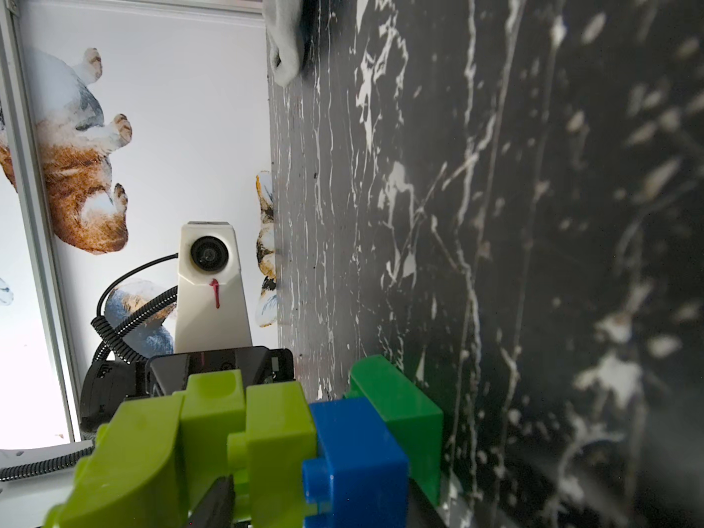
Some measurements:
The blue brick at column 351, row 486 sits 1 in from the gripper's fingertips.
